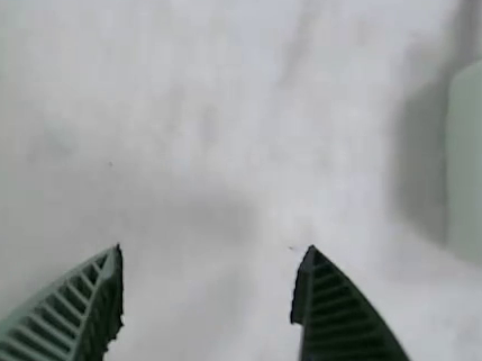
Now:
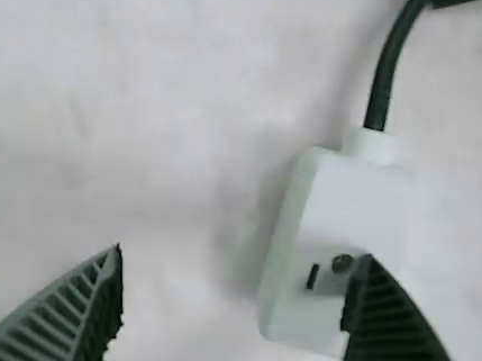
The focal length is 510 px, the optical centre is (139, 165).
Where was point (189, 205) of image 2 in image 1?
[270, 21]
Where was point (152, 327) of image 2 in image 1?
[193, 150]
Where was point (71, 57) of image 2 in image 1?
out of view
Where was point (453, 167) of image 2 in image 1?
out of view
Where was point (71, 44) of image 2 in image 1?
out of view
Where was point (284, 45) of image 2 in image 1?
out of view
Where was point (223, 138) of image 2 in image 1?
out of view
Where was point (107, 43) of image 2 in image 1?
out of view
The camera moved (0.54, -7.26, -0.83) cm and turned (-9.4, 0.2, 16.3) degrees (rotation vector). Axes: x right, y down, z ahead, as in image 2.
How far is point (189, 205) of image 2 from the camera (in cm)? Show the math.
Match in image 1: (270, 21)
Lens distortion: small
With the camera's turn undone = (270, 21) rotated by (9.4, -0.2, -16.3) degrees = (216, -107)
Parallax in y = -107 - 205 = -312 px
Pixels from centre = -107 - 165 = -272 px
Depth = (focal length * move down - pixels from centre * move ahead) / parallax = (510 * (-7.26) - (-272) * (-0.83)) / (-312) = (-3702.6 - 225.76) / (-312) = -3928.36 / (-312) = 12.6 cm
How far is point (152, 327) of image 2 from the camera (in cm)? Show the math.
Match in image 1: (193, 150)
Lens distortion: small
With the camera's turn undone = (193, 150) rotated by (9.4, -0.2, -16.3) degrees = (174, 51)
Parallax in y = 51 - 327 = -276 px
Pixels from centre = 51 - 165 = -114 px
Depth = (focal length * move down - pixels from centre * move ahead) / parallax = (510 * (-7.26) - (-114) * (-0.83)) / (-276) = (-3702.6 - 94.62) / (-276) = -3797.22 / (-276) = 13.8 cm
